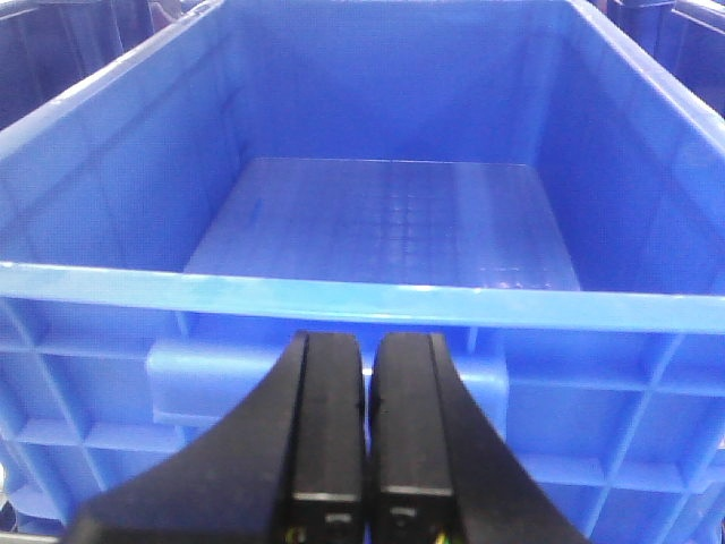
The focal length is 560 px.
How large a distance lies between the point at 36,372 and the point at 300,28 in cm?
40.0

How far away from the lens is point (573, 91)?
0.43m

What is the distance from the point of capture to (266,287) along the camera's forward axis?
16.4cm

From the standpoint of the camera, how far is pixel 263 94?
54.2 centimetres

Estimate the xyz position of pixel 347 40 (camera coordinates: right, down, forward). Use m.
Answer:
(-0.002, -0.188, 0.510)

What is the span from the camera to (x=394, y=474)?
2.93 inches

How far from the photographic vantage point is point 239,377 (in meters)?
0.18

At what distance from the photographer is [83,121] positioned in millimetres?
278

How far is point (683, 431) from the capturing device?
184 mm

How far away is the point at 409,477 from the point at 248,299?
3.76 inches

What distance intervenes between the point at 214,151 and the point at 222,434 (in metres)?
0.42

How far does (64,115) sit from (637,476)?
28.0 cm

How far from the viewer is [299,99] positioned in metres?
0.54

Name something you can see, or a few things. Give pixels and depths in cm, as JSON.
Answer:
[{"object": "empty blue crate", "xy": [374, 299], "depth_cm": 16.0}]

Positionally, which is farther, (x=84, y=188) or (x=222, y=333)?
(x=84, y=188)

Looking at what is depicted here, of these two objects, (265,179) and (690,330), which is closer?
(690,330)

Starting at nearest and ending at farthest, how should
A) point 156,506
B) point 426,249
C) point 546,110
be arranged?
point 156,506 < point 426,249 < point 546,110

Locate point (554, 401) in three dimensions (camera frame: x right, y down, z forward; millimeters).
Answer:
(68, 51, 187)
